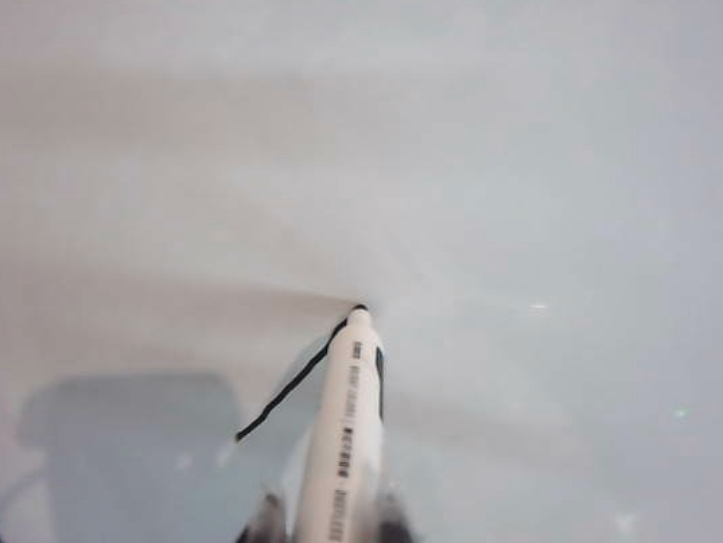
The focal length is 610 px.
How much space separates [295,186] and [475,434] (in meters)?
0.096

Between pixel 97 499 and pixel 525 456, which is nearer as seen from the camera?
pixel 525 456

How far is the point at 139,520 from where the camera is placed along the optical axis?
10.18 inches

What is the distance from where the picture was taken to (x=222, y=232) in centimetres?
21.1

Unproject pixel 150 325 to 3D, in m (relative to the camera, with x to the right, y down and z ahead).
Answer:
(-0.079, 0.020, 0.233)

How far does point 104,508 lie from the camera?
0.269m

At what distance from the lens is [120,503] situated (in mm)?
263

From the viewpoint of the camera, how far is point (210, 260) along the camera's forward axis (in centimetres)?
21.4

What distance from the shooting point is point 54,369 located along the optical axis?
26.9 cm

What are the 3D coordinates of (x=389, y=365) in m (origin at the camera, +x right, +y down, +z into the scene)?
(0.009, 0.030, 0.193)

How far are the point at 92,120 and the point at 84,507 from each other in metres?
0.168

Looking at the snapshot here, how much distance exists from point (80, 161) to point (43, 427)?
125 mm

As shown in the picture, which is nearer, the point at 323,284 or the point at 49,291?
the point at 323,284

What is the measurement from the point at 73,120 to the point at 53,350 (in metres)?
0.099

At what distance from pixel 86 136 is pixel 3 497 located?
192 mm

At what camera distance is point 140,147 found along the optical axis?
222mm

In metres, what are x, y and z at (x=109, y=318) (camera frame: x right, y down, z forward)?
(-0.098, 0.018, 0.245)

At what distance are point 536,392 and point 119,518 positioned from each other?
0.191 meters

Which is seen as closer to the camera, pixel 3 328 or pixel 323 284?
pixel 323 284

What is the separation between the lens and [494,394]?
0.180 meters

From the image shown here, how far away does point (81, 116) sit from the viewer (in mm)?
232
